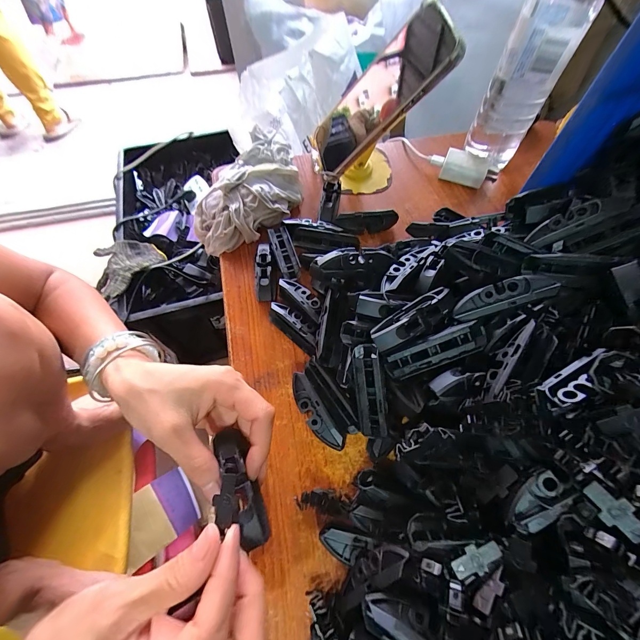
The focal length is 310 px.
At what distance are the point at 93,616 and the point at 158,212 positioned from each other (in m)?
0.879

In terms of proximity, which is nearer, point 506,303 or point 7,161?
point 506,303

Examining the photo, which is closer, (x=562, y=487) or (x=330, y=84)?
(x=562, y=487)

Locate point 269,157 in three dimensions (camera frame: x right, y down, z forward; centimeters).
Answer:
(-6.1, -19.5, 37.4)

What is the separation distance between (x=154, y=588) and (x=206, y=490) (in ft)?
0.173

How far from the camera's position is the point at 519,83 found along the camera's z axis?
332 millimetres

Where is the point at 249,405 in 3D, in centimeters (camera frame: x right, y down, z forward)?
(-4.7, 5.7, 20.7)

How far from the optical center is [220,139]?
0.904 metres

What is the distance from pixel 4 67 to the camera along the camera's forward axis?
126.7 centimetres

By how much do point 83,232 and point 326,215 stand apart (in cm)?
120.6

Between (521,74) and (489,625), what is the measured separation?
18.00 inches

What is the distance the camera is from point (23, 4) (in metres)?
1.656

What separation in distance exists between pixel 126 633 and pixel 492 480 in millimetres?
202

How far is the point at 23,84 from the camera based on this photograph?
1.323 metres

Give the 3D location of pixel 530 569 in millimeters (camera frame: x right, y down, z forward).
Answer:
(106, 125, 156)

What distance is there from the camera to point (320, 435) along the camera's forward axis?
251 mm

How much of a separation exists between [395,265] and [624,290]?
5.83 inches

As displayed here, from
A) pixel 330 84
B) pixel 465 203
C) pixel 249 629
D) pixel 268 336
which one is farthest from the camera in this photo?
pixel 330 84

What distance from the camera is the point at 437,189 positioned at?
0.401m

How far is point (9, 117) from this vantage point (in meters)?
1.424

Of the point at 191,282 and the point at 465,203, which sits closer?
the point at 465,203

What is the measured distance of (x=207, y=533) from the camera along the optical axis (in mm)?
161

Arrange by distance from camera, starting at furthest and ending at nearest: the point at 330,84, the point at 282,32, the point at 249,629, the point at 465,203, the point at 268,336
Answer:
the point at 282,32 > the point at 330,84 > the point at 465,203 > the point at 268,336 > the point at 249,629
